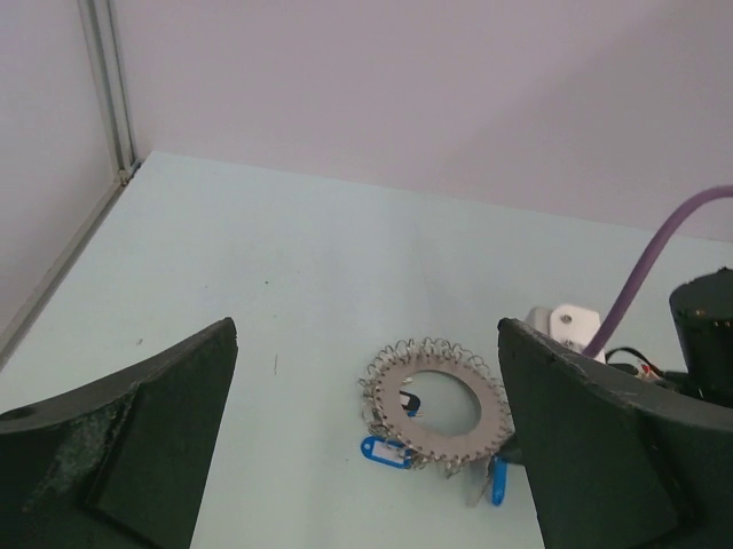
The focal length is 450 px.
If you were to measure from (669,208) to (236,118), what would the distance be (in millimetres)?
772

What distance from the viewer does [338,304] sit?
0.541m

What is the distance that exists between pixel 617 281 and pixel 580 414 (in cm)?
70.3

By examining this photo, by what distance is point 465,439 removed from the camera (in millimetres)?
444

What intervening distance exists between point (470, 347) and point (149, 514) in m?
0.477

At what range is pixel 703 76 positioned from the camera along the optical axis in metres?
0.651

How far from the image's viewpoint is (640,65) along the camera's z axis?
63.8cm

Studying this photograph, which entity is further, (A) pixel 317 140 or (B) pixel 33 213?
(A) pixel 317 140

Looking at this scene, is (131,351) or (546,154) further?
(546,154)

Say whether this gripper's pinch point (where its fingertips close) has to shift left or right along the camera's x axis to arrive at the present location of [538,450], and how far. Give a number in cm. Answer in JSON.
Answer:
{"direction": "right", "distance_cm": 4.5}

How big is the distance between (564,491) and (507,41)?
0.649 meters

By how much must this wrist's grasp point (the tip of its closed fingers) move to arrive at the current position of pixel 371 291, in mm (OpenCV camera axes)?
(4, -1, 422)

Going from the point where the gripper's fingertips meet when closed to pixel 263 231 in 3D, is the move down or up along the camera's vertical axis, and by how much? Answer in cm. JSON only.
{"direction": "up", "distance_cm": 8.1}

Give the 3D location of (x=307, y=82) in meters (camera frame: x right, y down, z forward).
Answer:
(-0.091, -0.281, 0.642)

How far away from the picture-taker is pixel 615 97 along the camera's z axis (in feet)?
2.193

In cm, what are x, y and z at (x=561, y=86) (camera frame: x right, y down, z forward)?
(28.3, -28.3, 65.5)

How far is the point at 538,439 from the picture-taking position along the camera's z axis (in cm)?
11.5

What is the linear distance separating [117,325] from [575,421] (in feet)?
1.546

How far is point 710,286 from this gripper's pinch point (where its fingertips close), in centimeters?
23.6

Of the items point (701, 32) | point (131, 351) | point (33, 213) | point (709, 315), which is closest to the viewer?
point (709, 315)

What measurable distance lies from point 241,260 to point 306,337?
5.65 inches

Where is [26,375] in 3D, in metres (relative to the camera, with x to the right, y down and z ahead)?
(-0.308, 0.088, 0.397)

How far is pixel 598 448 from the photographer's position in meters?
0.085

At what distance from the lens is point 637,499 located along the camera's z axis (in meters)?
0.073

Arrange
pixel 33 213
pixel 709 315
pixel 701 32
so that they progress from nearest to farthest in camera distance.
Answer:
pixel 709 315
pixel 33 213
pixel 701 32

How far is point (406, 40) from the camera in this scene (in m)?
0.606

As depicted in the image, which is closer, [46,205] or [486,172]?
[46,205]
